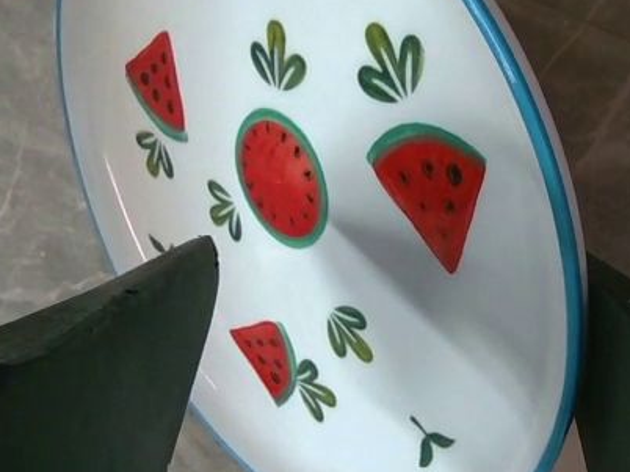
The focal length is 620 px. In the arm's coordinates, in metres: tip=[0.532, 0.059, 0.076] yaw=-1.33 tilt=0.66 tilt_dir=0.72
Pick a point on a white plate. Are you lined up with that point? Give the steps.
White plate: at (282, 43)
Where the gripper would land if lowered vertically: (385, 249)
Gap right in the picture ≈ -0.027 m
Gap up in the picture ≈ 0.049 m
Picture right, in the arm's axes = (cos(yaw), sin(yaw)) = (cos(-1.33), sin(-1.33)) = (0.238, -0.971)
Picture up, in the arm's axes = (-sin(yaw), cos(yaw)) = (0.971, 0.238)
Move = gap right * picture right + gap up * picture up = -0.027 * (0.238, -0.971) + 0.049 * (0.971, 0.238) = (0.041, 0.038) m
Goal = tip + move = (0.532, 0.059) + (0.041, 0.038) = (0.573, 0.097) m
Distance to move = sqrt(0.041^2 + 0.038^2) = 0.056 m
Lined up (within 0.02 m)? 0.056 >= 0.02, so no
